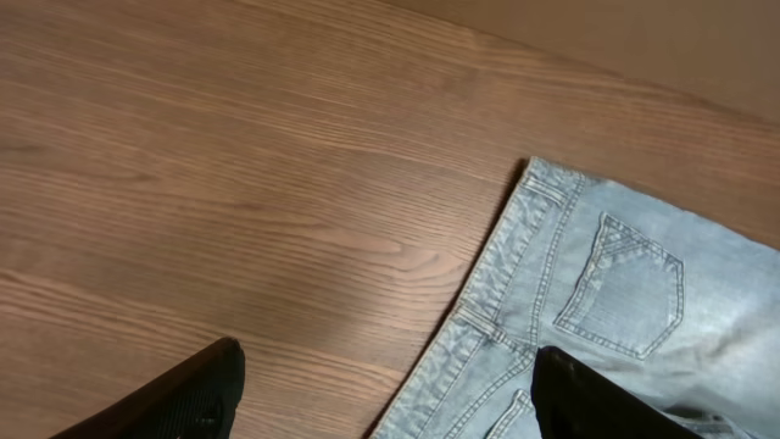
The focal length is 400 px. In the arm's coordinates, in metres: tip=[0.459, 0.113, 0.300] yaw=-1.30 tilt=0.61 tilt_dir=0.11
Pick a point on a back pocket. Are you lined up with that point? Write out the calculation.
Back pocket: at (622, 312)
Spot straight below the gripper: (356, 297)
Error right in the image: about 0.282 m
Error up in the image: about -0.017 m
Image right, in the arm's axes = (cos(yaw), sin(yaw)) = (cos(-1.30), sin(-1.30)) = (0.267, -0.964)
Image up, in the arm's axes = (-sin(yaw), cos(yaw)) = (0.964, 0.267)
Move = error right * image right + error up * image up = 0.282 * (0.267, -0.964) + (-0.017) * (0.964, 0.267) = (0.059, -0.276) m
Goal = tip + move = (0.459, 0.113) + (0.059, -0.276) = (0.518, -0.163) m
Length of the move = sqrt(0.059^2 + (-0.276)^2) = 0.282 m
Lined up (within 0.02 m)? 0.282 >= 0.02, so no
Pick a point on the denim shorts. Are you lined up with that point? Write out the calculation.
Denim shorts: at (613, 278)
Spot straight below the gripper: (356, 297)
Error right in the image: about 0.274 m
Error up in the image: about 0.019 m
Image right, in the arm's axes = (cos(yaw), sin(yaw)) = (cos(-1.30), sin(-1.30)) = (0.267, -0.964)
Image up, in the arm's axes = (-sin(yaw), cos(yaw)) = (0.964, 0.267)
Move = error right * image right + error up * image up = 0.274 * (0.267, -0.964) + 0.019 * (0.964, 0.267) = (0.091, -0.259) m
Goal = tip + move = (0.459, 0.113) + (0.091, -0.259) = (0.550, -0.146) m
Length of the move = sqrt(0.091^2 + (-0.259)^2) = 0.275 m
Lined up (within 0.02 m)? 0.275 >= 0.02, so no
